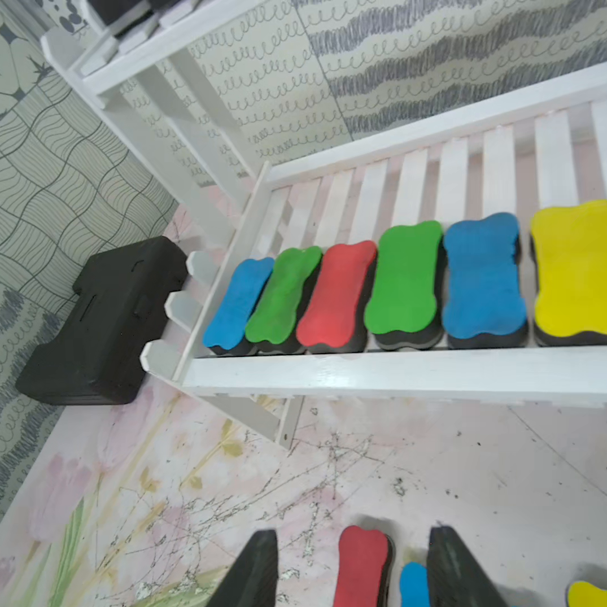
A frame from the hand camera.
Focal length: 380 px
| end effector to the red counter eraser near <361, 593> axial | 9.7 cm |
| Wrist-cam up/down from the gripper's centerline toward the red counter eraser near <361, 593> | Down |
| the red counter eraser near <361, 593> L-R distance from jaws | 0.8 cm to the right |
